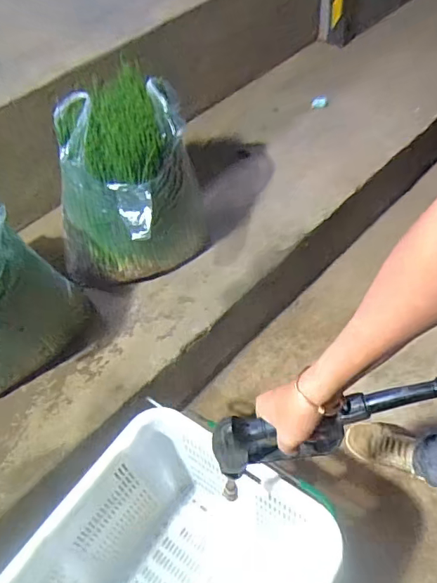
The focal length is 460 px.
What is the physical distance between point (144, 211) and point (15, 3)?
721 millimetres

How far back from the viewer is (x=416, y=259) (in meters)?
0.402

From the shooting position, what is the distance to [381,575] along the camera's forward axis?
101.1 centimetres

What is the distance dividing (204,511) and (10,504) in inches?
17.55

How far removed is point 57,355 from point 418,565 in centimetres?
94.2

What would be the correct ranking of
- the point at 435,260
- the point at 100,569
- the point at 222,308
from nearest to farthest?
the point at 435,260 < the point at 100,569 < the point at 222,308

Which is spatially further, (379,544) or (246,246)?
(246,246)

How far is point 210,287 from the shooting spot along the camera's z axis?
1.288 m

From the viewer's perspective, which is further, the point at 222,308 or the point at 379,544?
the point at 222,308

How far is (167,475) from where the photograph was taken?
1078 millimetres

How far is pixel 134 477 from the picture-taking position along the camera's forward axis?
1.003 m

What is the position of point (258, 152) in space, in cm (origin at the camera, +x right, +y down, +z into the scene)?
(13.0, -45.7, 152.2)

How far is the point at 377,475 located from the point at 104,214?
903 mm

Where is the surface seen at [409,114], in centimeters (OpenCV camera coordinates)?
(66.7, -62.1, 162.5)

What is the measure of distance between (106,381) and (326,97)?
51.86 inches

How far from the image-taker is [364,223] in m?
1.602

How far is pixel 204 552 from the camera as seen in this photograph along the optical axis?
1.074m

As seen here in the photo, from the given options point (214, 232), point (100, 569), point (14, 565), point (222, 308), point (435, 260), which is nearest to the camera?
point (435, 260)

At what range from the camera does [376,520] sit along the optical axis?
3.477 feet

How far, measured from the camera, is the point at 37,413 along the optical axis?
1.068 metres

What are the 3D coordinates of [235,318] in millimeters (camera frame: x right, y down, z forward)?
(51, 81, 1383)

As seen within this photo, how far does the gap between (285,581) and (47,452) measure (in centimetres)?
59.2
